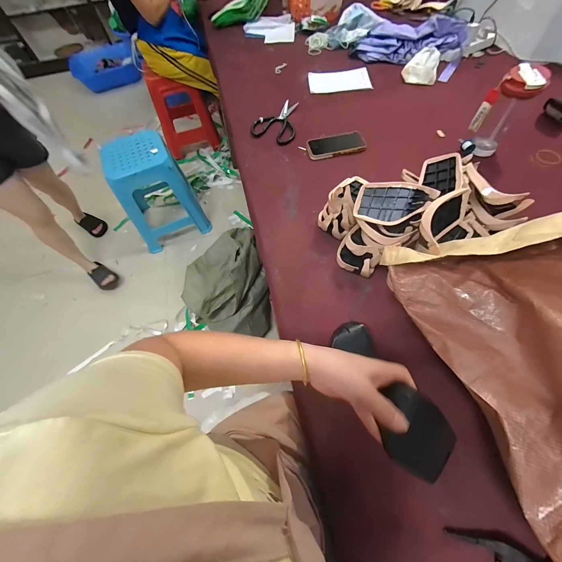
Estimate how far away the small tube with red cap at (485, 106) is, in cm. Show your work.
Edge pixels: (498, 86), (470, 130)
Actual size ≈ 13.3 cm
Size in pixels = √((498 - 470)² + (130 - 86)²) = 52 px
Focal length ≈ 260 px
Depth = focal length · actual size / size in pixels = 260 · 13.3 / 52 = 66.5 cm
